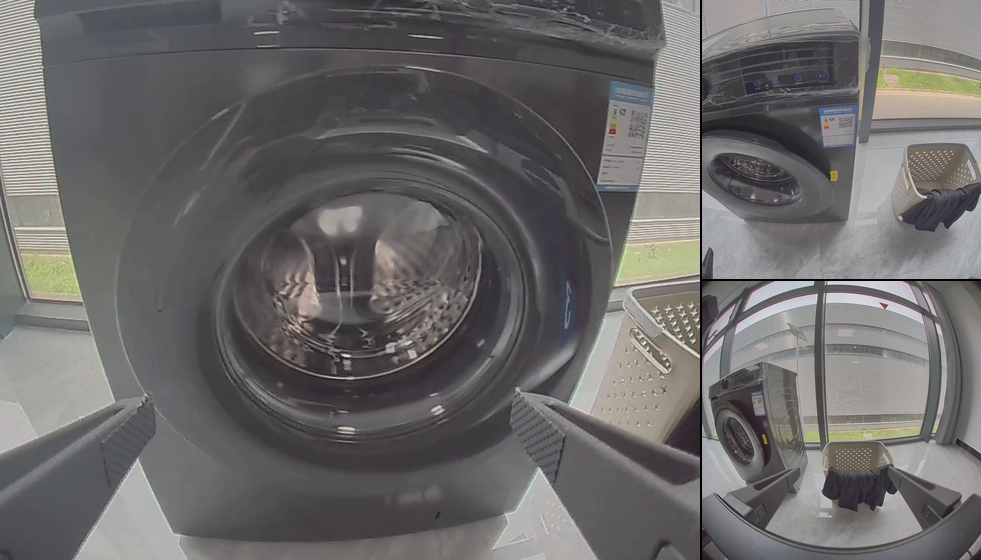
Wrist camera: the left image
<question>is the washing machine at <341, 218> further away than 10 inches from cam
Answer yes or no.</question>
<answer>yes</answer>
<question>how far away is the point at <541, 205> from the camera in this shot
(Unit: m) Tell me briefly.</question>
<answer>From where the picture was taken, the point at <541, 205> is about 0.301 metres away.</answer>
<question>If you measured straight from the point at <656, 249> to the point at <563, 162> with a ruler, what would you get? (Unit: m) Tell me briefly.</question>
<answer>The real-world distance between the point at <656, 249> and the point at <563, 162> is approximately 1.384 metres.</answer>
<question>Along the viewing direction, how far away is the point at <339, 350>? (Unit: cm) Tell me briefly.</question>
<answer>The point at <339, 350> appears at a camera distance of 47.7 centimetres.</answer>
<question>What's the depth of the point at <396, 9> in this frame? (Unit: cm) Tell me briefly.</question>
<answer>The camera is separated from the point at <396, 9> by 23.6 centimetres.</answer>
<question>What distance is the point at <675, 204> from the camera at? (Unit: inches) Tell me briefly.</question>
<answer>Relative to the camera, the point at <675, 204> sits at a depth of 45.6 inches.</answer>
